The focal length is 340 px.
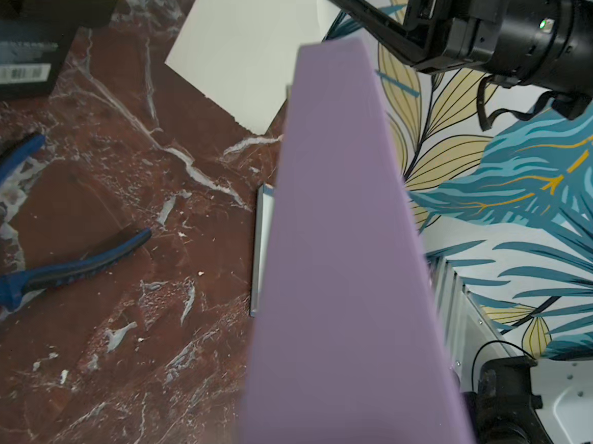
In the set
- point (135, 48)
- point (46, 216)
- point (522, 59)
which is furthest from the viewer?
point (135, 48)

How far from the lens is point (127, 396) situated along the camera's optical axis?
268 mm

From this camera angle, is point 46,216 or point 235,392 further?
point 235,392

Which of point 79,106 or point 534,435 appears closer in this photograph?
point 79,106

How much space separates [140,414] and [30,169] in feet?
0.648

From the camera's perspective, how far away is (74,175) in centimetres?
29.9

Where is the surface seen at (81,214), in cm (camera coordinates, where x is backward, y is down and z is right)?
(-29.2, -0.7, -17.7)

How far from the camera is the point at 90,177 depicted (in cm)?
30.7

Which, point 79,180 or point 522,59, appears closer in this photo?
point 522,59

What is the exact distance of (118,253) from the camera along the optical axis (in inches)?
11.06

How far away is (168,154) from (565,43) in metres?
0.351

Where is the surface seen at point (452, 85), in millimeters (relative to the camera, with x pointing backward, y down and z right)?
(-545, -214, 260)

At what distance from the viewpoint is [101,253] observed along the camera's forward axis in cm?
29.0

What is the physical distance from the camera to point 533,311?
2.221 ft

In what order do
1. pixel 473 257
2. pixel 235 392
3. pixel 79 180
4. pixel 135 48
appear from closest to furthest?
1. pixel 79 180
2. pixel 235 392
3. pixel 135 48
4. pixel 473 257

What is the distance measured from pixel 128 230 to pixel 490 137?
55.3 centimetres

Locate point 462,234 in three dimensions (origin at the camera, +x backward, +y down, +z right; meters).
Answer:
(-0.670, 0.022, 0.331)

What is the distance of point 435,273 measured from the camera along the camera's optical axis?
0.661 meters

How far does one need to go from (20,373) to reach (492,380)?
45.2 cm

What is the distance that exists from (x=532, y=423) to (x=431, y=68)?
0.359 meters

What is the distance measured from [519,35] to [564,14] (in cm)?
3.1

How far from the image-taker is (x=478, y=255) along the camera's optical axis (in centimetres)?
67.5

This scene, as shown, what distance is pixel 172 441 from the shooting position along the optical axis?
276 millimetres
